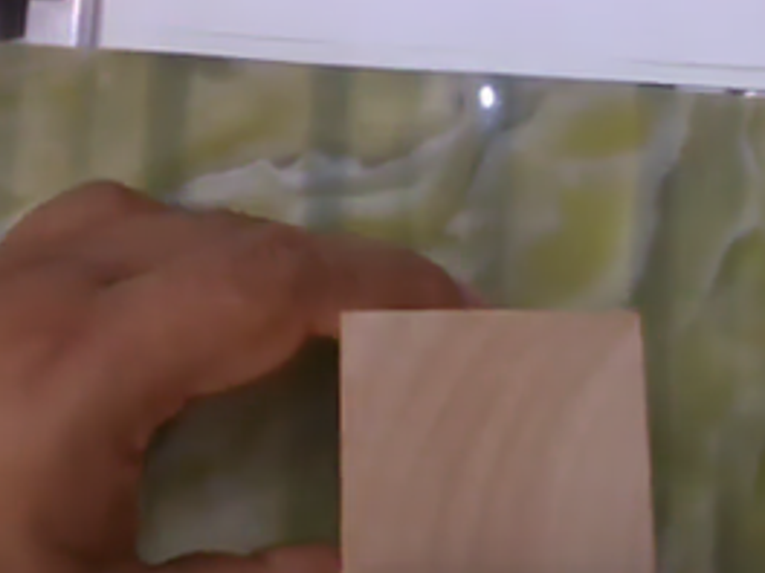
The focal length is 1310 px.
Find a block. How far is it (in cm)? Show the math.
Pixel: (494, 397)
Endpoints: (344, 464), (648, 457)
Size in pixels = sqrt((648 - 344)**2 + (464 - 457)**2) = 304 px
Physical size ~ 4.4 cm
Distance = focal length * physical size / size in pixels = 1310 * 4.4 / 304 = 19.0 cm
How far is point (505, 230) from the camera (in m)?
0.32
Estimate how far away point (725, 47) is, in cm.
32.1
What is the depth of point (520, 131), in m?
0.32
